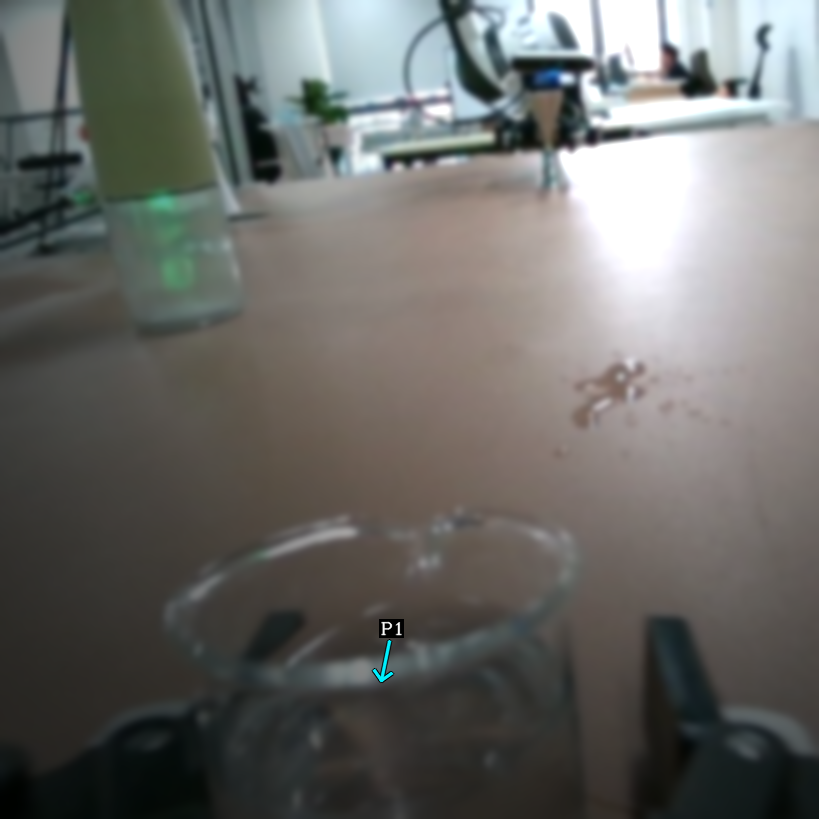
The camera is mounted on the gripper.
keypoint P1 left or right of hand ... left
